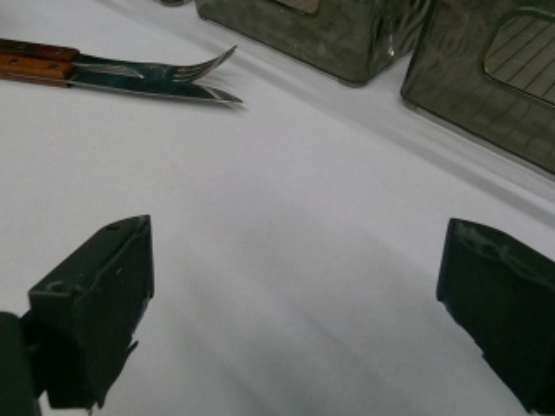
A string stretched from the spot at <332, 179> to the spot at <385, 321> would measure 7.0 centimetres.
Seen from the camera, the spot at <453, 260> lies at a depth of 9.2 centimetres.
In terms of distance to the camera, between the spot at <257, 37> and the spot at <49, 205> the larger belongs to the spot at <257, 37>.
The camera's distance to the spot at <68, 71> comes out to 22.0 centimetres.
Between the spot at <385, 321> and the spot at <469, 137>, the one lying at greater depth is the spot at <469, 137>.
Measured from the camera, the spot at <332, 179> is 17.8 centimetres away.
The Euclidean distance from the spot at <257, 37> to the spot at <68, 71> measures 12.2 centimetres.
